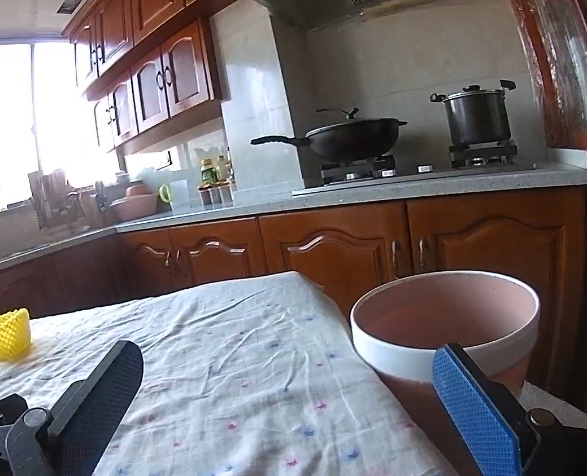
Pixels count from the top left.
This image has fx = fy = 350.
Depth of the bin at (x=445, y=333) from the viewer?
Around 41.8 centimeters.

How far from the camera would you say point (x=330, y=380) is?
Around 27.6 centimeters.

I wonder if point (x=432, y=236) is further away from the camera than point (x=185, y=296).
Yes.

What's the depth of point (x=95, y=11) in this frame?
Around 156.3 centimeters.

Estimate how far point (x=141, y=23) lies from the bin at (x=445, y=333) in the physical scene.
Around 178.5 centimeters.

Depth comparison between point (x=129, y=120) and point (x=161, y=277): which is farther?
Point (x=129, y=120).

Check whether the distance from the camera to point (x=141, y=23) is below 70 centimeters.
No.

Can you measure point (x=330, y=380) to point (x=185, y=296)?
Around 38.7 centimeters.

